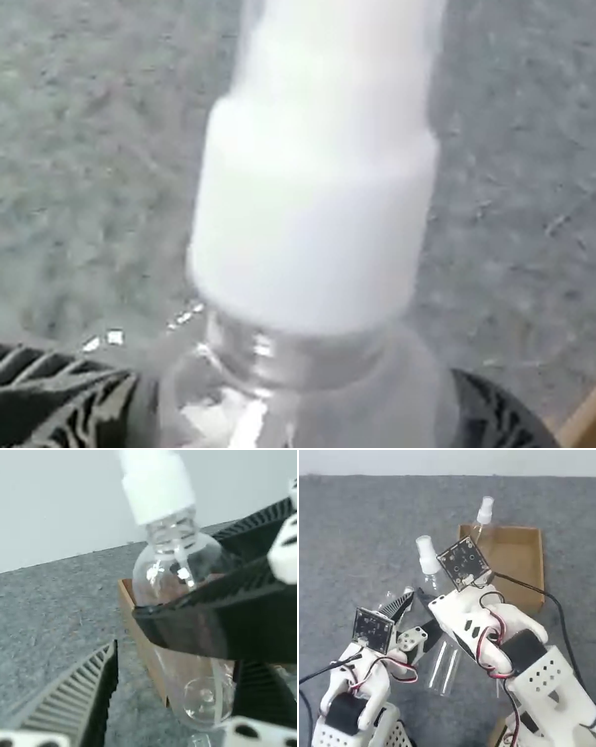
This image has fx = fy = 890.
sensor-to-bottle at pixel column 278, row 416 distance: 10.6 cm
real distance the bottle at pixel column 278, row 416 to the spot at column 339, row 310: 2.0 cm
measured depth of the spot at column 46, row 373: 15.1 cm
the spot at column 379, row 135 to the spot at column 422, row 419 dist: 4.0 cm
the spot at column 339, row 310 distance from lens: 9.4 cm
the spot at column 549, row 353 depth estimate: 38.2 cm
